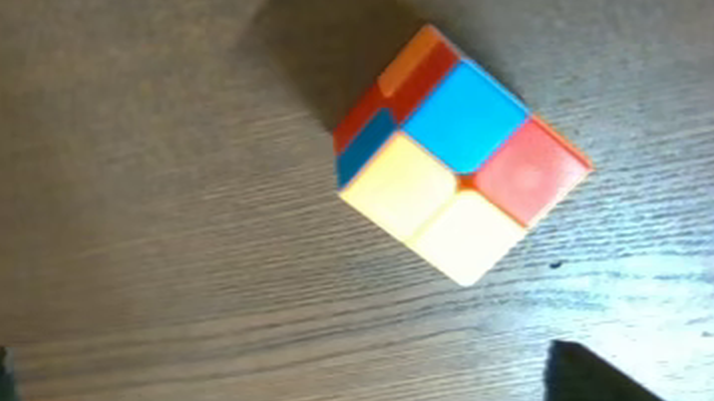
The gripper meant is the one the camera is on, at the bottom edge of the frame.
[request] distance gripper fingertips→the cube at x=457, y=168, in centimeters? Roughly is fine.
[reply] 10 centimeters
